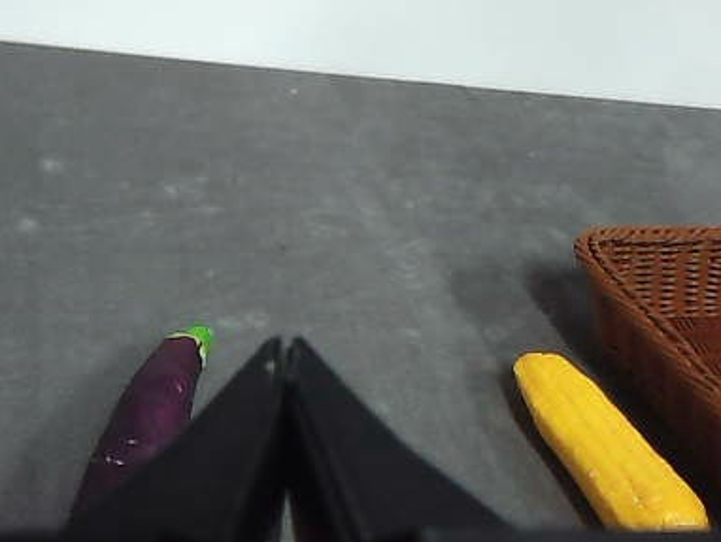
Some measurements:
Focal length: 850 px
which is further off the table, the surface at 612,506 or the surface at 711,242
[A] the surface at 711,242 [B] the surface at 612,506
A
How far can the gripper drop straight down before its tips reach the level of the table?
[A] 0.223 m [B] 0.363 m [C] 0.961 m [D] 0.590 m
A
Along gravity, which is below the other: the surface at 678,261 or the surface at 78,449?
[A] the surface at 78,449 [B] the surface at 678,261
A
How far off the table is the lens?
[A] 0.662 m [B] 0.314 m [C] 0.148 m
B
